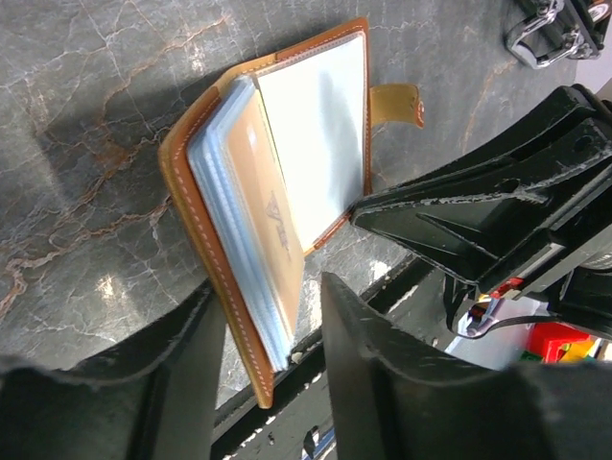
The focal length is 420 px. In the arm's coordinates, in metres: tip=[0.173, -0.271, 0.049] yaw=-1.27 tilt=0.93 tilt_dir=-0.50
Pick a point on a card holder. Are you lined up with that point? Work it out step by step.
Card holder: at (389, 103)
Going straight down, the gripper lands at: (273, 283)
Offset right in the image ≈ 0.109 m
Offset up in the image ≈ 0.064 m
Image right, in the arm's axes = (cos(yaw), sin(yaw)) = (cos(-1.27), sin(-1.27)) = (0.296, -0.955)
Image up, in the arm's axes = (-sin(yaw), cos(yaw)) = (0.955, 0.296)
Move = offset right * image right + offset up * image up = 0.109 * (0.296, -0.955) + 0.064 * (0.955, 0.296) = (0.093, -0.085) m
Target = tip + move = (0.173, -0.271) + (0.093, -0.085) = (0.266, -0.356) m
Length of the move = sqrt(0.093^2 + (-0.085)^2) = 0.126 m
Lined up (within 0.02 m)? 0.126 >= 0.02, so no
